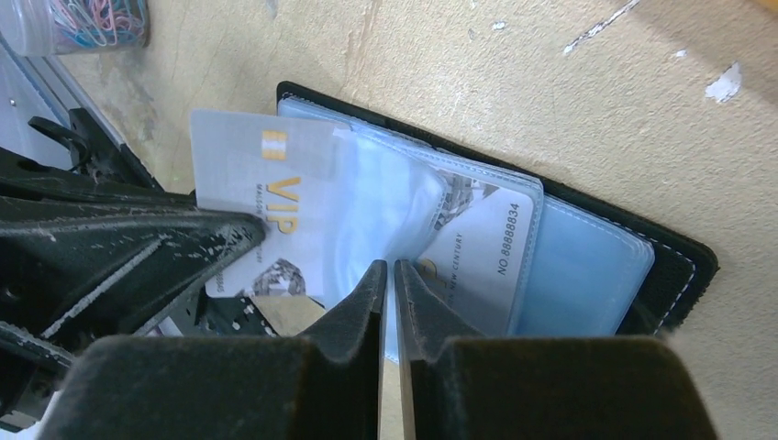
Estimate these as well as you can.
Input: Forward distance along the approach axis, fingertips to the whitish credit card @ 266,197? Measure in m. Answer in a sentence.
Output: Depth-wise, along the approach, the whitish credit card @ 266,197 lies in front of the fingers by 0.024 meters.
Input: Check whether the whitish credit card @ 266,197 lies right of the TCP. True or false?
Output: false
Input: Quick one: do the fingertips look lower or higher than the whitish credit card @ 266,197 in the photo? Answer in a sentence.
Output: The fingertips are lower in the photo.
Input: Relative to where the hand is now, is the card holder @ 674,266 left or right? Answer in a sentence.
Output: From the hand's current position, the card holder @ 674,266 is to the right.
